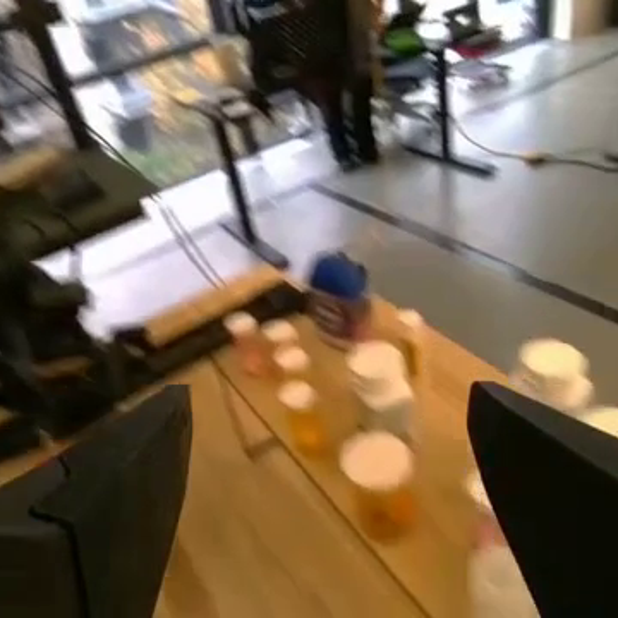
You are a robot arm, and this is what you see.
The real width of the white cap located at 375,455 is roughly 4.7 centimeters.
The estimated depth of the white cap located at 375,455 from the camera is 37.1 centimeters.
